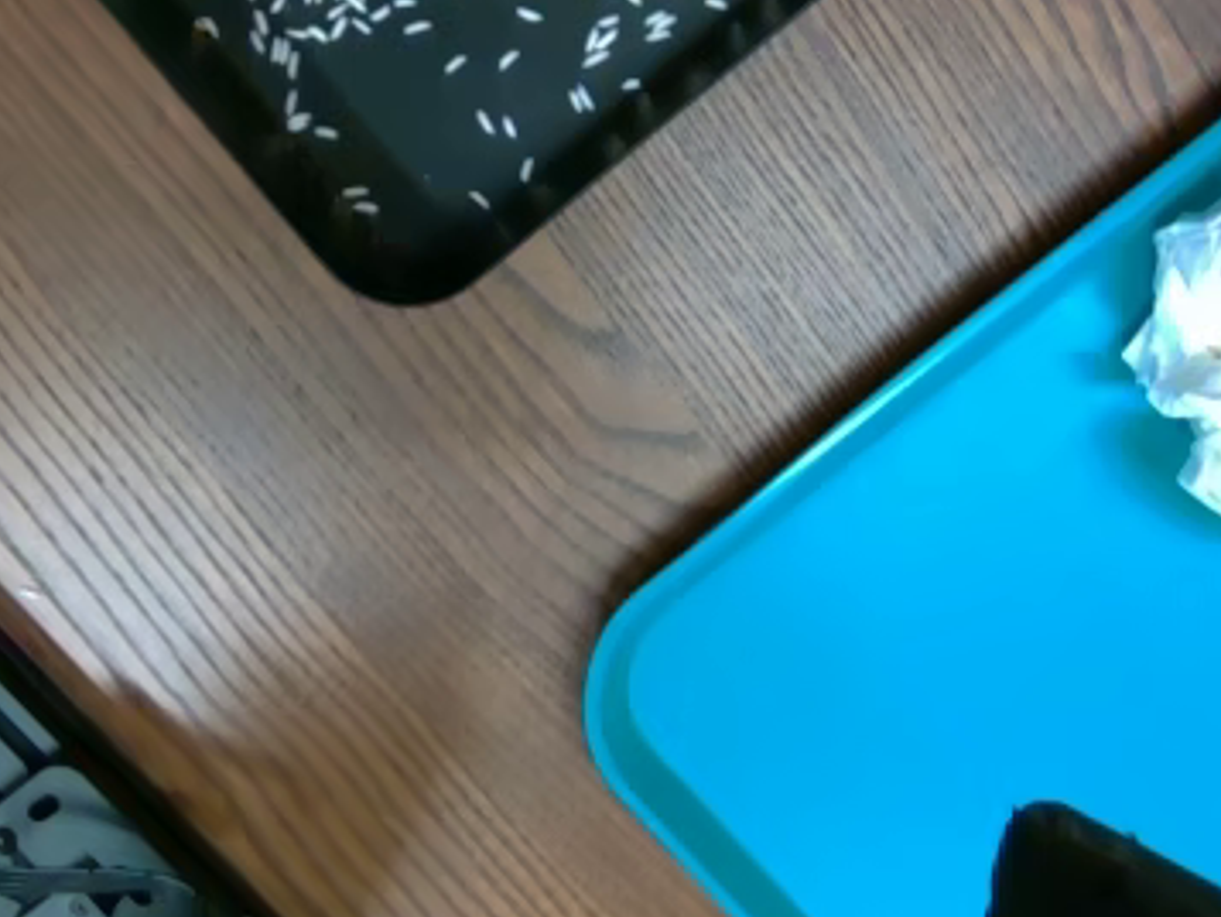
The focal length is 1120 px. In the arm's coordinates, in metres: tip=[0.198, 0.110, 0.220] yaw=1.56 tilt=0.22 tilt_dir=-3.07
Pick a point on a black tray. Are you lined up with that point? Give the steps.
Black tray: pixel (401, 179)
Going straight down, the gripper lands at: (482, 378)
Gap right in the picture ≈ -0.023 m
Gap up in the picture ≈ 0.056 m
Picture right, in the arm's axes = (cos(yaw), sin(yaw)) = (cos(1.56), sin(1.56)) = (0.011, 1.000)
Picture up, in the arm's axes = (-sin(yaw), cos(yaw)) = (-1.000, 0.011)
Move = gap right × picture right + gap up × picture up = -0.023 × (0.011, 1.000) + 0.056 × (-1.000, 0.011) = (-0.056, -0.022) m
Target = tip + move = (0.198, 0.110) + (-0.056, -0.022) = (0.142, 0.088) m
Distance to move = √((-0.056)² + (-0.022)²) = 0.060 m
Lined up (within 0.02 m)? 0.060 ≥ 0.02, so no
